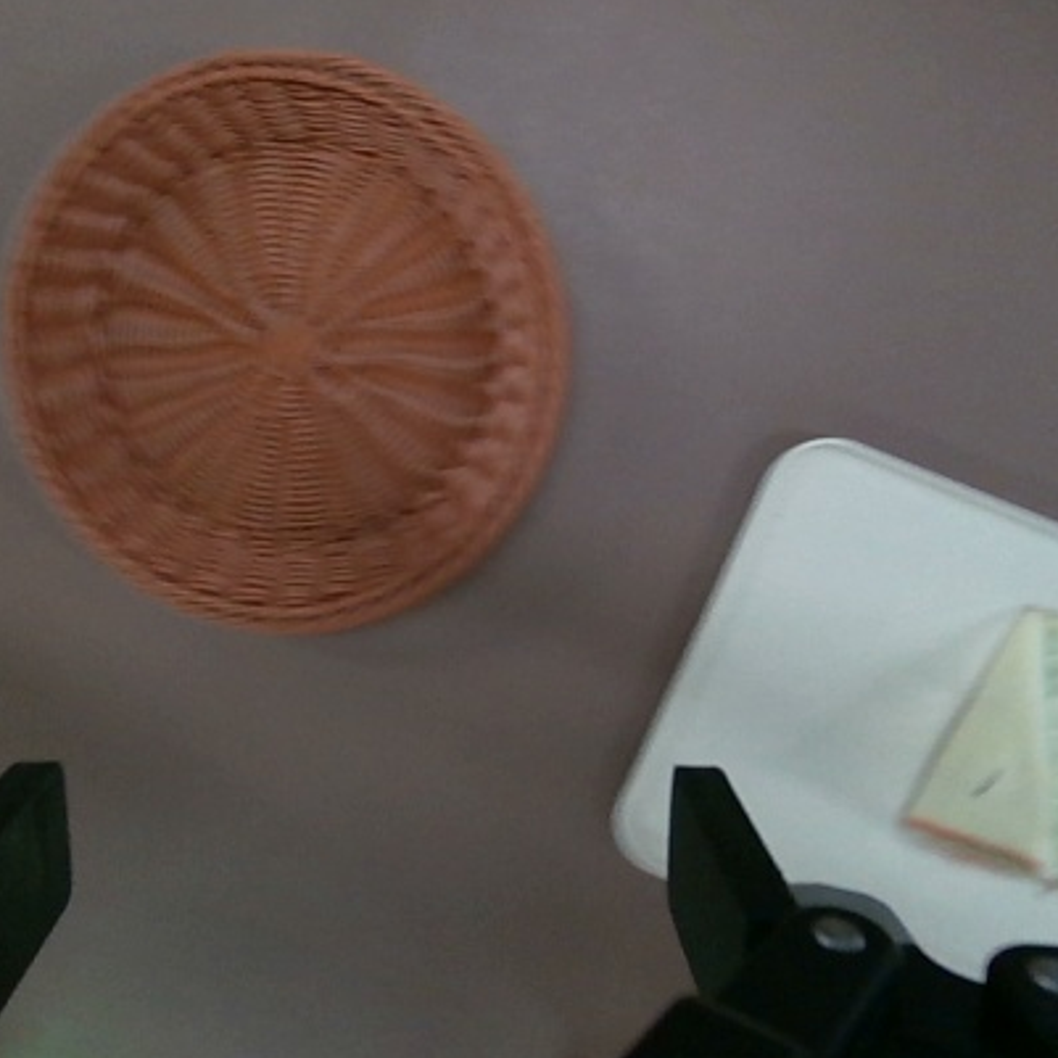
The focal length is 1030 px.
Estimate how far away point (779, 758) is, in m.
0.570
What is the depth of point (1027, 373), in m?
0.534
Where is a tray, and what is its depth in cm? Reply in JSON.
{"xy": [803, 653], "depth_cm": 56.2}
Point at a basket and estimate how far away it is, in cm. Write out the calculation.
Location: (288, 344)
Edge pixels: (286, 56), (286, 629)
Size in the image = 629 − 56 = 573 px
Real size ≈ 29.0 cm
Depth = focal length × real size ÷ size in the image = 1030 × 29.0 ÷ 573 = 52.1 cm
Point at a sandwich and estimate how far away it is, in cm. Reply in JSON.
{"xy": [1030, 747], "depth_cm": 55.5}
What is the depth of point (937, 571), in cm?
55.0
